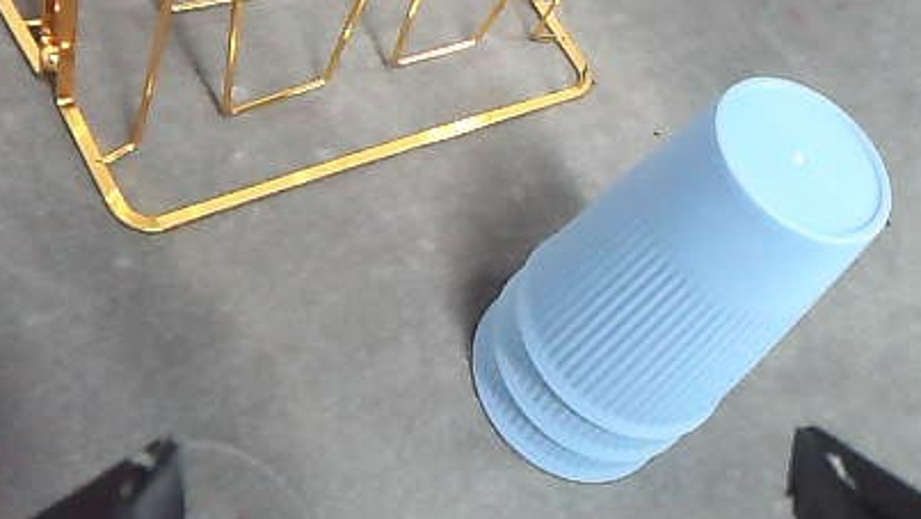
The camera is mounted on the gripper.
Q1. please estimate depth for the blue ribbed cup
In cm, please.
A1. The camera sees the blue ribbed cup at a depth of 30.2 centimetres.

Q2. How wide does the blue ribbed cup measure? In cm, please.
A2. The width across the blue ribbed cup works out to 6.7 centimetres.

